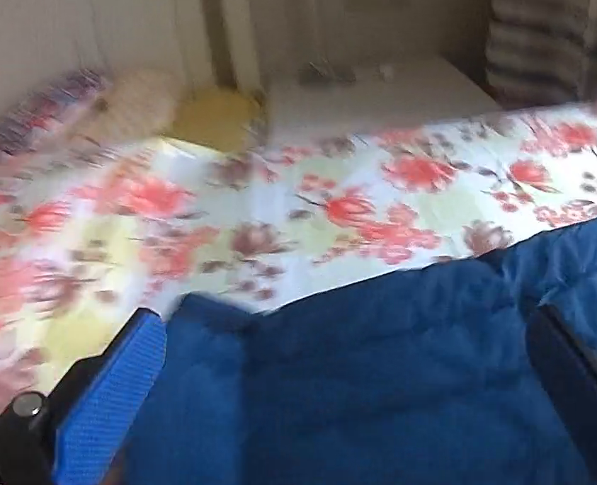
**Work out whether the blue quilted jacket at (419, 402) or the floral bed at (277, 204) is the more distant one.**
the floral bed

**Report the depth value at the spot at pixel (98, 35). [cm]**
~100.5 cm

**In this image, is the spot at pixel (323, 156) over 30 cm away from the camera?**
yes

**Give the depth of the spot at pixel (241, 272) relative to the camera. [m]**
~0.379 m

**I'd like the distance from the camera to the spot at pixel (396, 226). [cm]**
~39.3 cm

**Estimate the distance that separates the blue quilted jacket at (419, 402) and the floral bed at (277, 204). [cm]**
~28.2 cm

